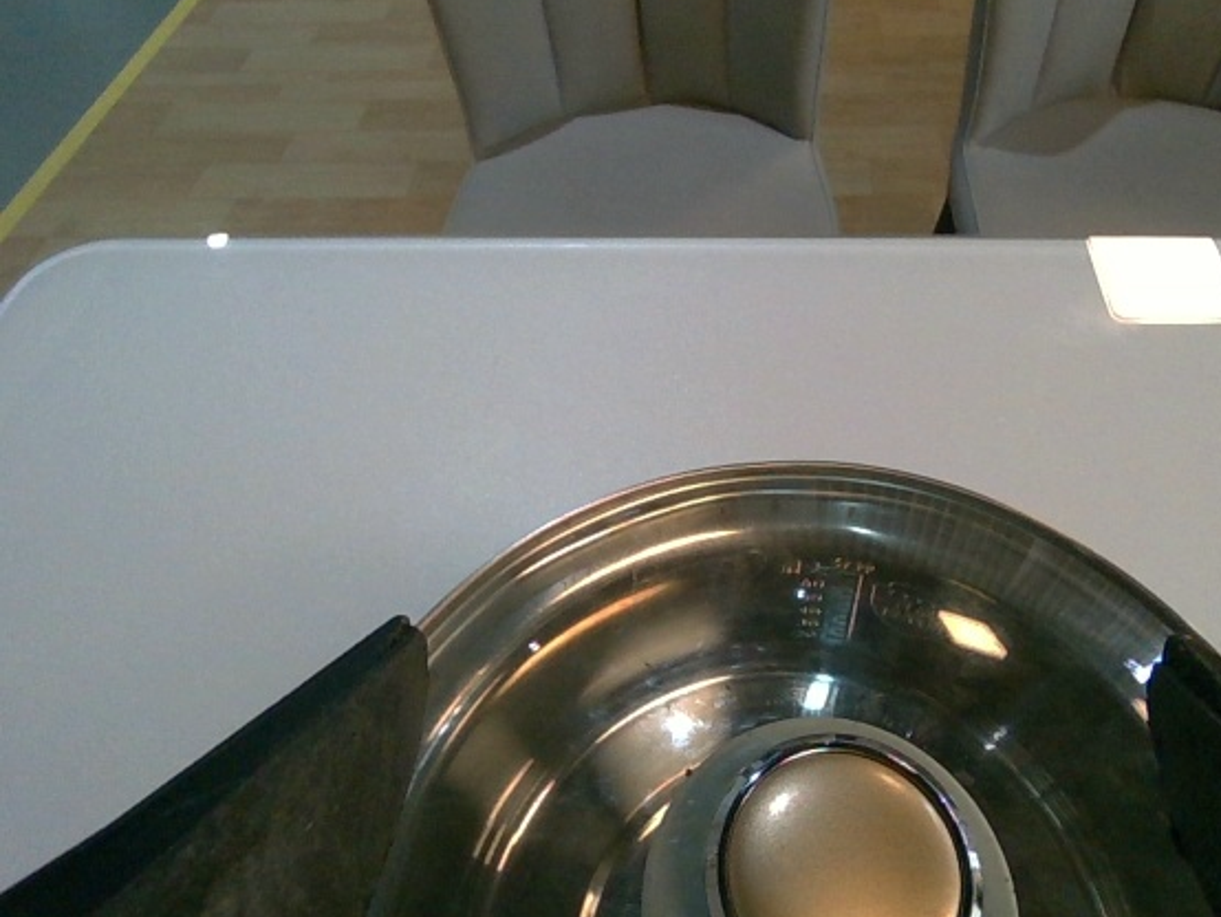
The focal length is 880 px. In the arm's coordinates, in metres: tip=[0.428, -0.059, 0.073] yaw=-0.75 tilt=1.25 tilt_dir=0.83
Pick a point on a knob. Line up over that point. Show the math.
Knob: pixel (849, 867)
Going straight down, the gripper lands at: (757, 837)
Offset right in the picture ~ 0.015 m
Offset up in the picture ~ -0.005 m
Picture right, in the arm's axes = (cos(yaw), sin(yaw)) = (cos(-0.75), sin(-0.75)) = (0.732, -0.682)
Picture up, in the arm's axes = (-sin(yaw), cos(yaw)) = (0.682, 0.732)
Move = offset right * picture right + offset up * picture up = 0.015 * (0.732, -0.682) + (-0.005) * (0.682, 0.732) = (0.008, -0.014) m
Goal = tip + move = (0.428, -0.059) + (0.008, -0.014) = (0.436, -0.073) m
Length of the move = sqrt(0.008**2 + (-0.014)**2) = 0.016 m
Already lined up (within 0.02 m)? 0.016 < 0.02, so yes
